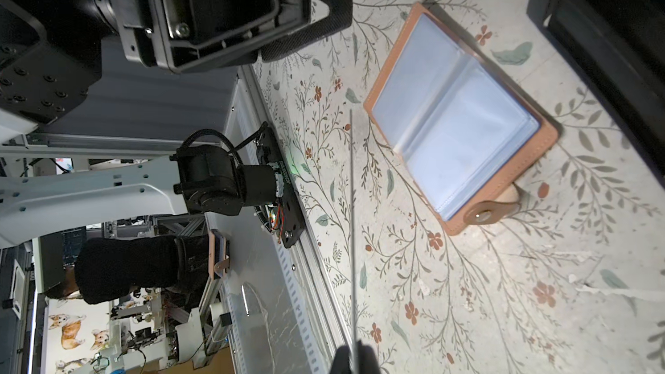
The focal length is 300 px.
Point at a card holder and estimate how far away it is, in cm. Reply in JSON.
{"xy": [465, 133], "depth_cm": 22.6}
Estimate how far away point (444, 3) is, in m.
0.248
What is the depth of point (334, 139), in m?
0.380
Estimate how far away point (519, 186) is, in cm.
20.7
